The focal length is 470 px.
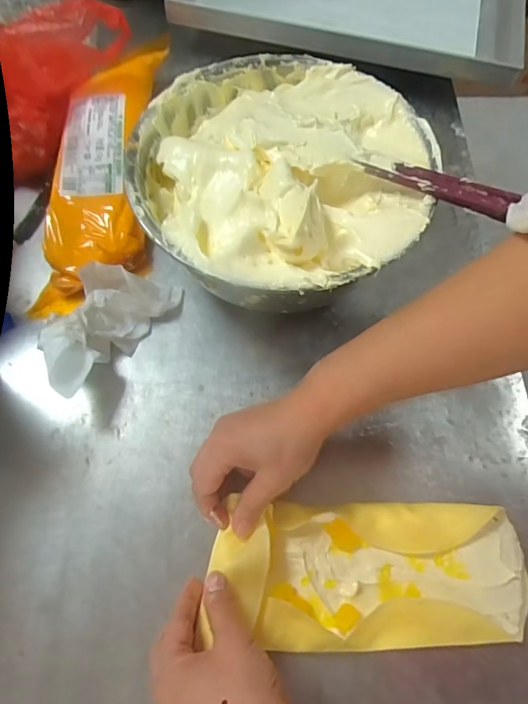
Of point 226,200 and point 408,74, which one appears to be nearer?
point 226,200

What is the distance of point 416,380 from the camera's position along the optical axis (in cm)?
32.0

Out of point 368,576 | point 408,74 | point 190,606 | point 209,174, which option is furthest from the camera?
point 408,74

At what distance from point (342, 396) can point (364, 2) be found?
589 mm

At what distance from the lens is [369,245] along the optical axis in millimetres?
369

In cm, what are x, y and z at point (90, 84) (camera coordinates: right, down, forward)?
(-19.0, -29.4, 52.2)

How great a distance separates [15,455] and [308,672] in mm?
287

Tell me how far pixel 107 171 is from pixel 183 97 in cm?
10.9

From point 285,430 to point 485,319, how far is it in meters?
0.149

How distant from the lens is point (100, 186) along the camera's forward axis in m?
0.480

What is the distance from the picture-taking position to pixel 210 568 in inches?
13.45

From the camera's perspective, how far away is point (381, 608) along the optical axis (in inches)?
13.65

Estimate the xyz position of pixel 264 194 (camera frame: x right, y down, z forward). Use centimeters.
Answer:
(0.0, -12.8, 38.6)

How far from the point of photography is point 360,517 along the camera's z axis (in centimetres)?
37.4

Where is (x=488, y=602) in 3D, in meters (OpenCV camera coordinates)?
(0.172, 0.191, 0.362)

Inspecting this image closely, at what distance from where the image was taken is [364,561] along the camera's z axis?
1.218 feet

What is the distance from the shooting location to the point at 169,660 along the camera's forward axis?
0.945 ft

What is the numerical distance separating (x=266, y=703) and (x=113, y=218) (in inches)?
16.34

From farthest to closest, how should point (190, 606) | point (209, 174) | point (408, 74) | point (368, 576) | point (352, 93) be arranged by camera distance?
1. point (408, 74)
2. point (352, 93)
3. point (209, 174)
4. point (368, 576)
5. point (190, 606)

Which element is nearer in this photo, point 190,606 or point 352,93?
point 190,606

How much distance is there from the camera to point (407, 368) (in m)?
0.317

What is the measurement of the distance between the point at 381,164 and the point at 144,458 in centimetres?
32.1
